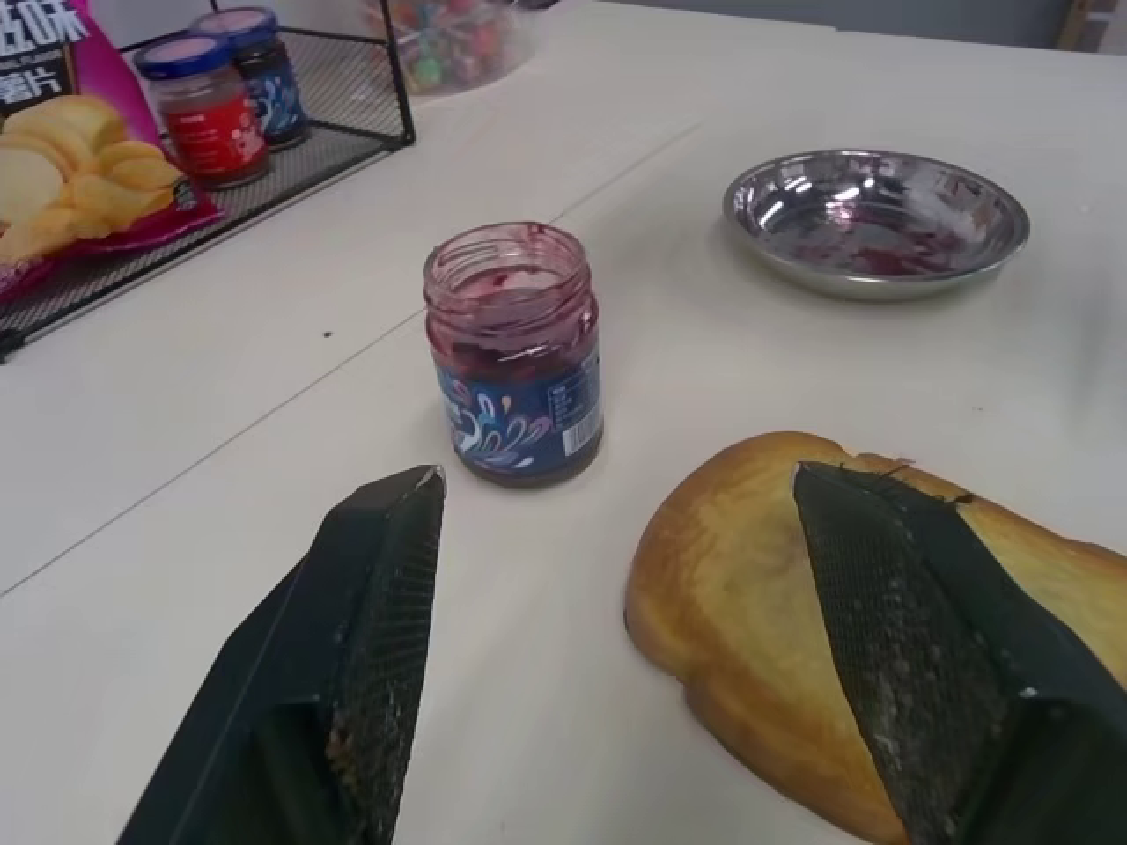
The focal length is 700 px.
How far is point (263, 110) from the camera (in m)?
0.477
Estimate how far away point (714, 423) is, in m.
0.269
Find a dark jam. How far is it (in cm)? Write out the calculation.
Position in the image: (541, 396)
Edge pixels: (507, 224), (521, 484)
Size in the image = √((521 - 507)² + (484 - 224)²) = 260 px
True size ≈ 8.8 cm
Depth = focal length × true size / size in the image = 700 × 8.8 / 260 = 23.7 cm
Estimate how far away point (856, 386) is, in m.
0.279
